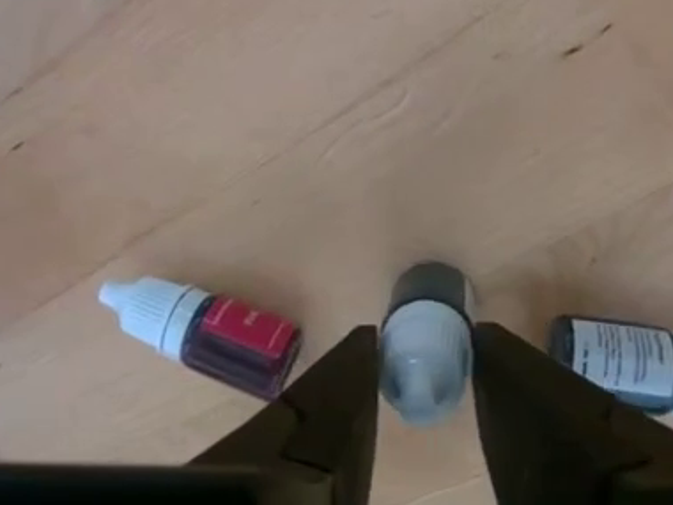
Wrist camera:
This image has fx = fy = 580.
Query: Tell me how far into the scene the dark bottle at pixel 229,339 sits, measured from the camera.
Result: 0.131m.
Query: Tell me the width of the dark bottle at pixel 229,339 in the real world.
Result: 0.017m.
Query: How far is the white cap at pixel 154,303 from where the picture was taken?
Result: 0.136m.
